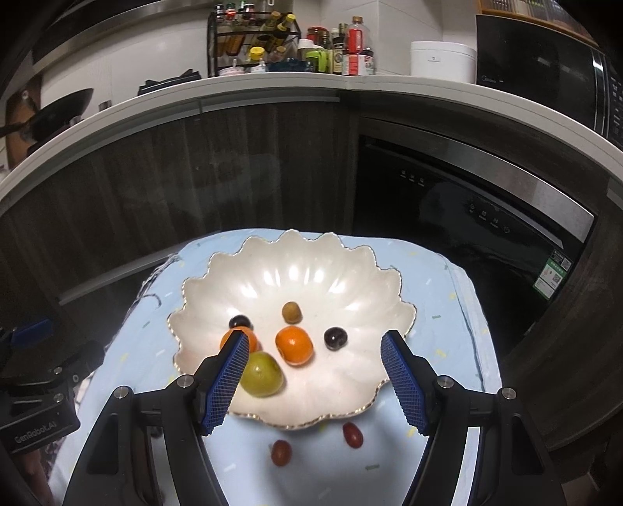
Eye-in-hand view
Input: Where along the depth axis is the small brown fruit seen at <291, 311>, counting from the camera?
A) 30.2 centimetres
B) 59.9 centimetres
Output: A
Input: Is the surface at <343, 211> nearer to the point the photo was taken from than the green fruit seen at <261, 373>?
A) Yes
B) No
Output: B
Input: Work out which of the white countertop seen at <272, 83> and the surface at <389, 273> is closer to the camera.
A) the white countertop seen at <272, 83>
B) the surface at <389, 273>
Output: B
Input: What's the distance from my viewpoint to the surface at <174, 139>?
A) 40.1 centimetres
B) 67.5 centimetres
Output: A
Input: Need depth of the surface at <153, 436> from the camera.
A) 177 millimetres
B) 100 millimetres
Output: A
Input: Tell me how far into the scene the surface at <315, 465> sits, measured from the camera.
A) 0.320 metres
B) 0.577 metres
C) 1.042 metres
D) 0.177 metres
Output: D
